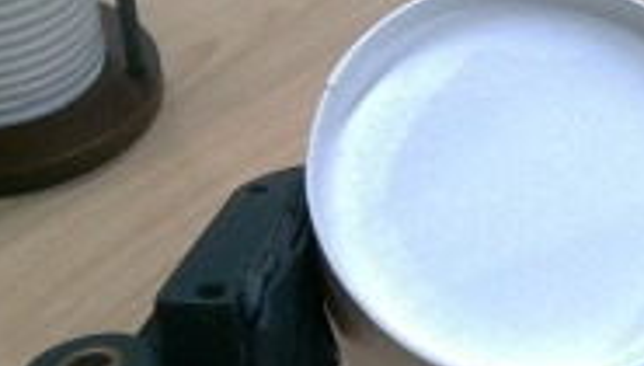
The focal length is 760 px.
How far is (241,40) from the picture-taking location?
33.4 centimetres

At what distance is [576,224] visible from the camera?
8.7 centimetres

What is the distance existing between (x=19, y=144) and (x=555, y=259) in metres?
0.223

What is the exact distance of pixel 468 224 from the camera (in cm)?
8.9

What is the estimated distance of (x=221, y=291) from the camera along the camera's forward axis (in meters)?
0.077

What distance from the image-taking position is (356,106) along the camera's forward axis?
98 millimetres

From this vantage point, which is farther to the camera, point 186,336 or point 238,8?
point 238,8

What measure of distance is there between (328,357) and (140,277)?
6.16 inches

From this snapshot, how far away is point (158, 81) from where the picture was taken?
29.9cm

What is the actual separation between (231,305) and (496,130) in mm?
41

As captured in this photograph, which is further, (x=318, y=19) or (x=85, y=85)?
(x=318, y=19)

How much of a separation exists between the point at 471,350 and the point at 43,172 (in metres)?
0.213

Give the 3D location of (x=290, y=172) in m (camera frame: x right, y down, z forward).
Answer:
(-0.004, -0.001, 0.103)

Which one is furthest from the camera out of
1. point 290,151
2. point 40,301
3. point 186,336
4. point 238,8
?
point 238,8

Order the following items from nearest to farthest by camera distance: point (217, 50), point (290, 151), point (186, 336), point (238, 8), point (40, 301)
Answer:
point (186, 336)
point (40, 301)
point (290, 151)
point (217, 50)
point (238, 8)

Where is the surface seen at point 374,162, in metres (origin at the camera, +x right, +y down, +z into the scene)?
(0.007, -0.003, 0.094)

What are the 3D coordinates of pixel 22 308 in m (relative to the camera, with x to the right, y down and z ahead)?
(-0.086, 0.037, 0.237)

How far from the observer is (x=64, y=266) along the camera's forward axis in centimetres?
24.7

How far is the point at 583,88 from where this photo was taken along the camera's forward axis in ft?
0.311

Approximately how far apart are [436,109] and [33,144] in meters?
0.204

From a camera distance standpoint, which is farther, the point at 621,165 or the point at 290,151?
the point at 290,151

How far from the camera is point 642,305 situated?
0.081 m
